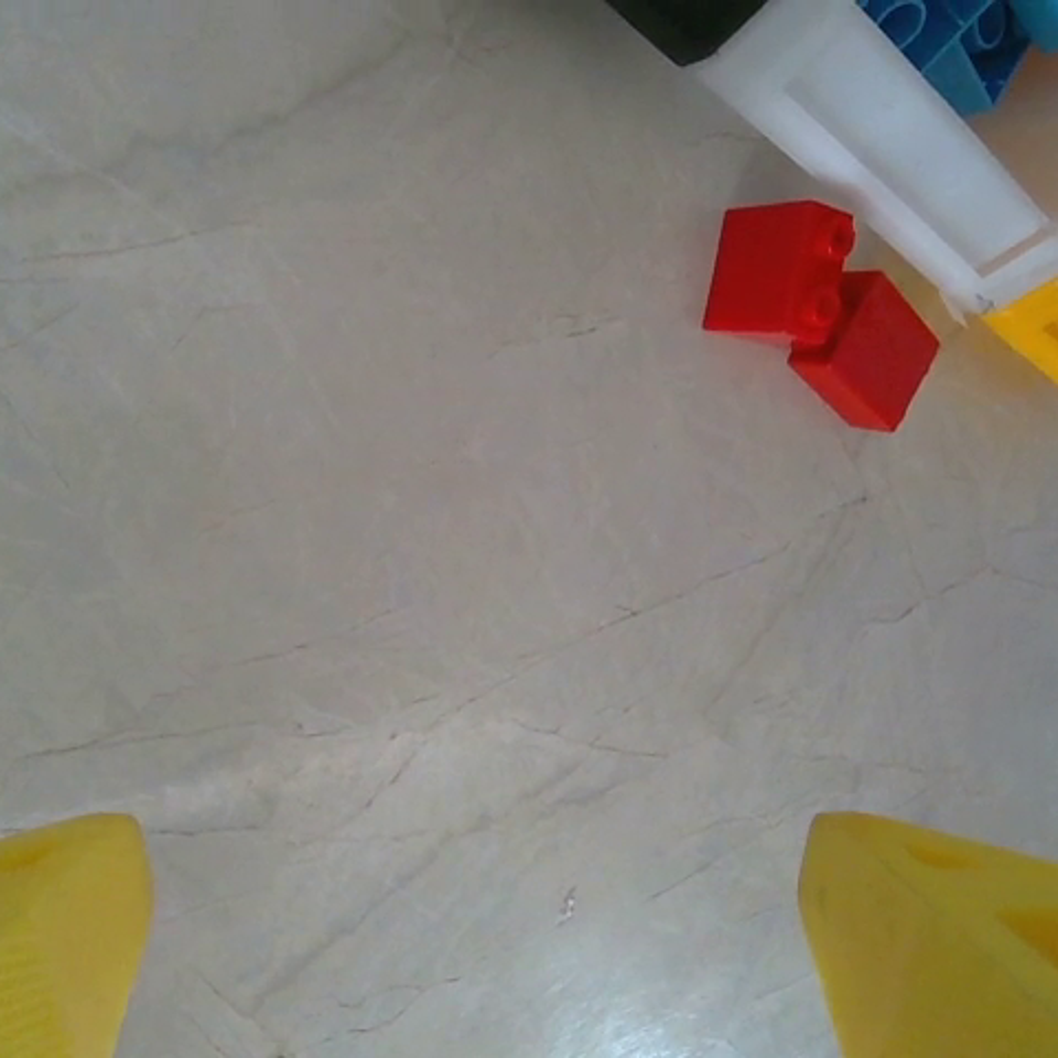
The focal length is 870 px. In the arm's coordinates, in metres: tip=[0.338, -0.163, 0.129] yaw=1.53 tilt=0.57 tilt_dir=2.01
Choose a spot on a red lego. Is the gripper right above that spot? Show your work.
Red lego: at (781, 254)
Spot straight below the gripper: (218, 607)
Gap right in the image ≈ 0.135 m
Gap up in the image ≈ 0.077 m
Image right, in the arm's axes = (cos(yaw), sin(yaw)) = (cos(1.53), sin(1.53)) = (0.041, 0.999)
Image up, in the arm's axes = (-sin(yaw), cos(yaw)) = (-0.999, 0.041)
Move = gap right × image right + gap up × image up = 0.135 × (0.041, 0.999) + 0.077 × (-0.999, 0.041) = (-0.071, 0.138) m
New position = tip + move = (0.338, -0.163) + (-0.071, 0.138) = (0.267, -0.025) m
Length of the move = √((-0.071)² + 0.138²) = 0.155 m
Lined up (within 0.02 m)? 0.155 ≥ 0.02, so no
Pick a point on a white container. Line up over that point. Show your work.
White container: at (997, 203)
Spot straight below the gripper: (218, 607)
Gap right in the image ≈ 0.184 m
Gap up in the image ≈ 0.090 m
Image right, in the arm's axes = (cos(yaw), sin(yaw)) = (cos(1.53), sin(1.53)) = (0.041, 0.999)
Image up, in the arm's axes = (-sin(yaw), cos(yaw)) = (-0.999, 0.041)
Move = gap right × image right + gap up × image up = 0.184 × (0.041, 0.999) + 0.090 × (-0.999, 0.041) = (-0.082, 0.188) m
New position = tip + move = (0.338, -0.163) + (-0.082, 0.188) = (0.256, 0.025) m
Length of the move = √((-0.082)² + 0.188²) = 0.205 m
Already lined up (within 0.02 m)? 0.205 ≥ 0.02, so no
